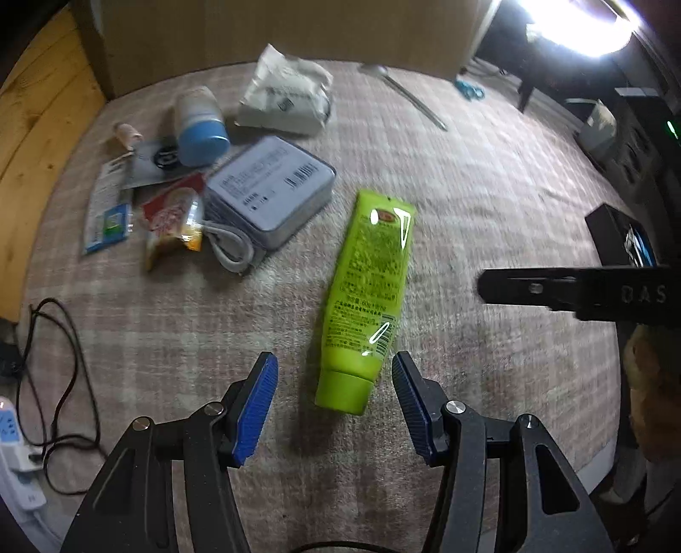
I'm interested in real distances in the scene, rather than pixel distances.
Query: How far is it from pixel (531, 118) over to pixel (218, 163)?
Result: About 49.3 centimetres
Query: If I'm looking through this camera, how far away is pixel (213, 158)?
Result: About 16.2 centimetres
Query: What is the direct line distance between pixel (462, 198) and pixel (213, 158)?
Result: About 19.6 centimetres
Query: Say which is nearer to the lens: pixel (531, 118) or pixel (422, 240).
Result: Pixel (422, 240)
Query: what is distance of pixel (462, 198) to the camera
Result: About 18.7 centimetres
